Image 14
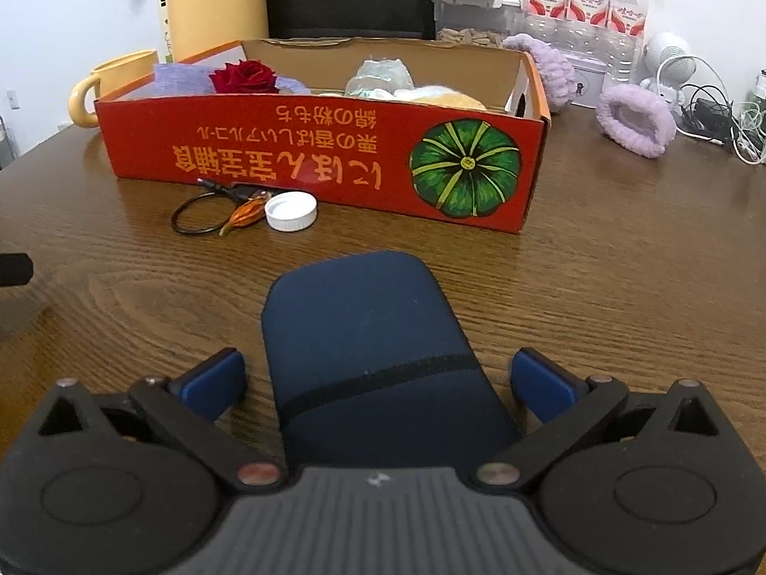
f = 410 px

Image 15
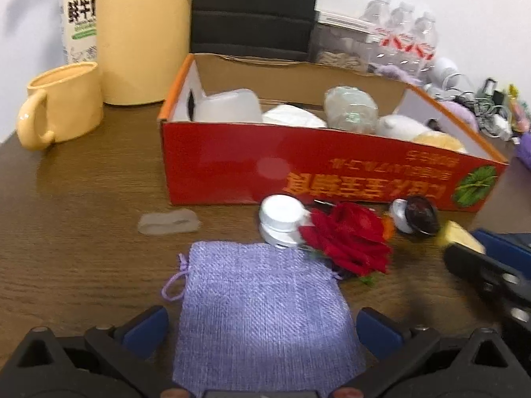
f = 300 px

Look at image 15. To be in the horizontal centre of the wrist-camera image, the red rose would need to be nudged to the left.
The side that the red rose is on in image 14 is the left.
